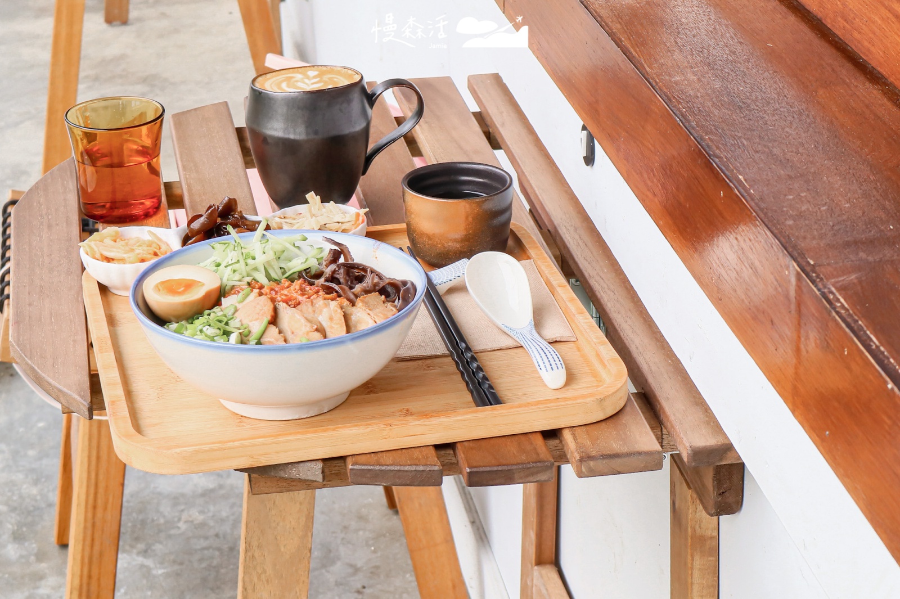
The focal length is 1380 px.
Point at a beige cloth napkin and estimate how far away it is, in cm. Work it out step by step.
Pixel: (481, 323)
Edges: (407, 336), (558, 307)
Size in pixels = √((558 − 407)² + (336 − 307)²) = 154 px
Actual size ≈ 10.9 cm
Depth = focal length × actual size ÷ size in pixels = 1380 × 10.9 ÷ 154 = 97.7 cm
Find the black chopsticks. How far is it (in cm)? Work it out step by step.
Pixel: (458, 346)
Edges: (406, 247), (489, 404)
Size in pixels = √((489 − 406)² + (404 − 247)²) = 178 px
Actual size ≈ 11.9 cm
Depth = focal length × actual size ÷ size in pixels = 1380 × 11.9 ÷ 178 = 92.3 cm
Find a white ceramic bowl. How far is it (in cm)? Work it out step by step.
Pixel: (284, 364)
Edges: (166, 361), (412, 324)
Size in pixels = √((412 − 166)² + (361 − 324)²) = 249 px
Actual size ≈ 15.1 cm
Depth = focal length × actual size ÷ size in pixels = 1380 × 15.1 ÷ 249 = 83.7 cm
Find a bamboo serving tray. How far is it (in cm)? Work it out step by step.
Pixel: (367, 412)
Edges: (110, 408), (623, 376)
Size in pixels = √((623 − 110)² + (408 − 376)²) = 514 px
Actual size ≈ 32.6 cm
Depth = focal length × actual size ÷ size in pixels = 1380 × 32.6 ÷ 514 = 87.5 cm
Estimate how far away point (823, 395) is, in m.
0.723
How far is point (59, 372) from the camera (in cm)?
94.8
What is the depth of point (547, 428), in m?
0.870
